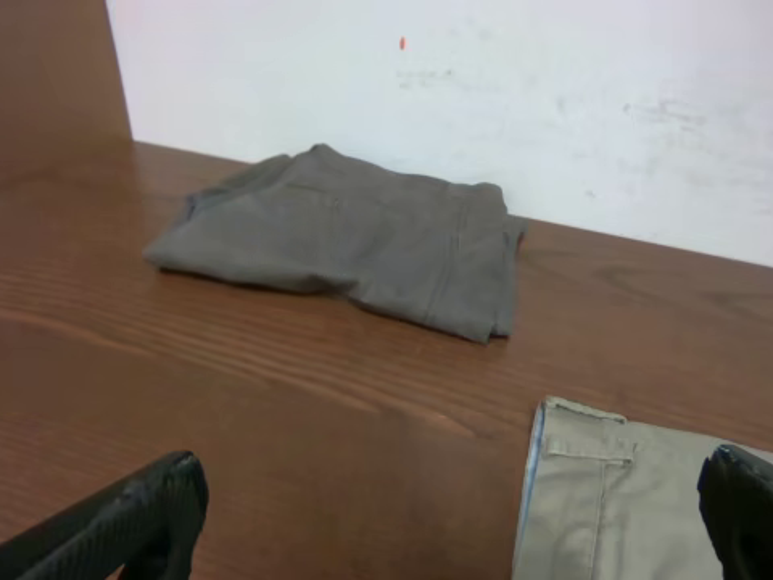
<question>Report the depth value at the khaki cloth seen at (609, 516). Round it.</question>
<answer>0.28 meters.</answer>
<question>Self-check: in my camera frame, up or down to aim at the khaki cloth seen at (609, 516)?</question>
<answer>Down.</answer>
<question>Does aligning the hand with the khaki cloth seen at (609, 516) involve moving right? Write 1 for yes and 0 for no.</question>
<answer>1</answer>
